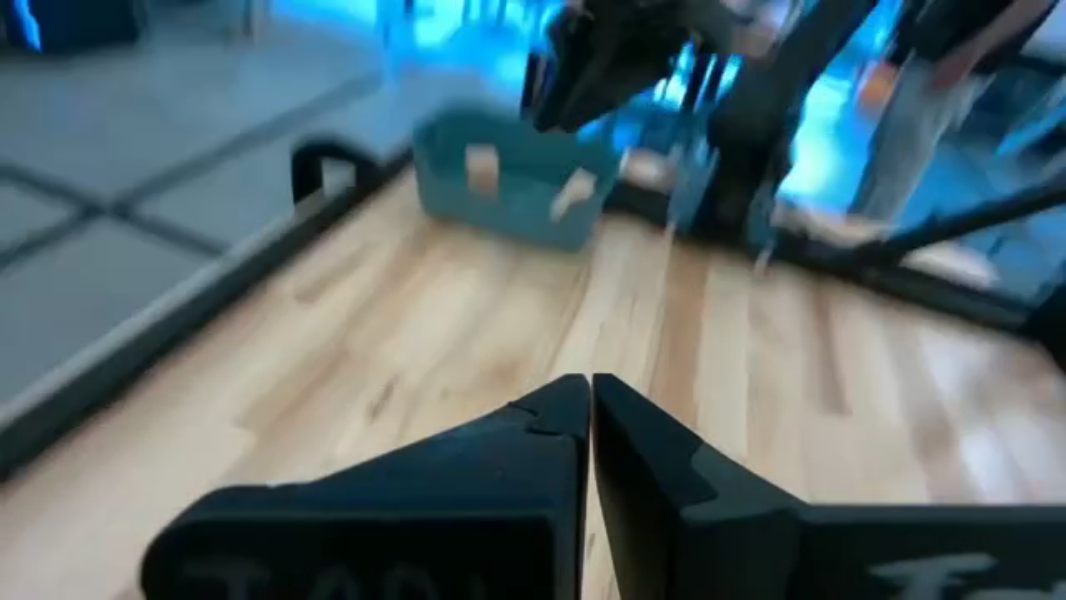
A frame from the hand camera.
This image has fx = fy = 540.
Measured side to side, is the teal tray larger than 400 mm? True or false? False.
Guess how far the teal tray is from the lens. Tell me briefly. Looks like 616 mm.
